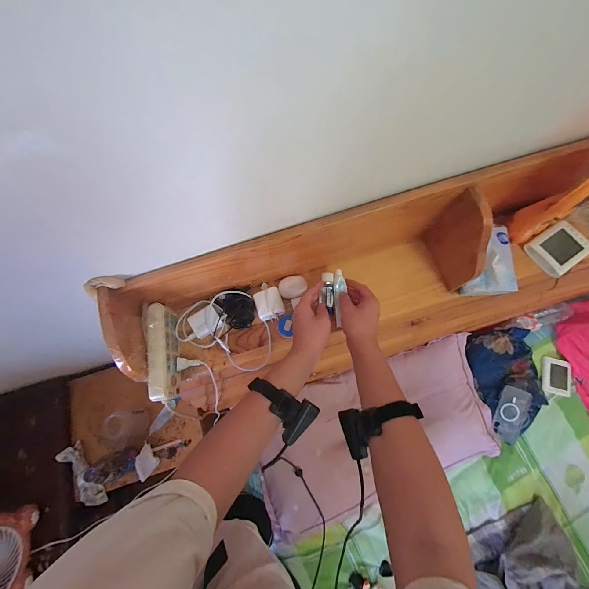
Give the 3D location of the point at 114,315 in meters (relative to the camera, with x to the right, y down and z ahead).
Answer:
(-0.280, 0.032, 0.432)

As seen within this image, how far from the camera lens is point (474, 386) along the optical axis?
2.925 feet

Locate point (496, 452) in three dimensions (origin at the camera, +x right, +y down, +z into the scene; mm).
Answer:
(622, 486, 859)

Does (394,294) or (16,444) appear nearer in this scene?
(394,294)

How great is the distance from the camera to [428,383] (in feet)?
2.739

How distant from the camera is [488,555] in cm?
76.9

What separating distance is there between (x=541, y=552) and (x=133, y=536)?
1.035 metres

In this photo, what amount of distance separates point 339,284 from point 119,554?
47.4 centimetres

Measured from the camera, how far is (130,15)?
33.4 centimetres

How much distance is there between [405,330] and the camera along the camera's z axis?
0.674 m

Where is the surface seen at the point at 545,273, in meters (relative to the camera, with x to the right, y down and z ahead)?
(0.554, -0.046, 0.615)

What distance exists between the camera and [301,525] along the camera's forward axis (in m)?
0.776

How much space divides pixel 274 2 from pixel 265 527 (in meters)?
1.144

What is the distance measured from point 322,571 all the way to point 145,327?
823mm

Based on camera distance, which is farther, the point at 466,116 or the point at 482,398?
the point at 482,398

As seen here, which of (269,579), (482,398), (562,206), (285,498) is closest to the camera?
(562,206)

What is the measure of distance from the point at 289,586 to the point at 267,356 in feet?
1.572

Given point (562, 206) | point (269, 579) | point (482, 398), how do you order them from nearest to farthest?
point (562, 206)
point (269, 579)
point (482, 398)

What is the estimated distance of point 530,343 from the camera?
952mm

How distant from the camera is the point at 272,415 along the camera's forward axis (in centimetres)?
39.7

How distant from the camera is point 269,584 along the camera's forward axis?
518 mm

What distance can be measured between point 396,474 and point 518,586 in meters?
0.783

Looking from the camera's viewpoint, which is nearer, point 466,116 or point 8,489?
point 466,116
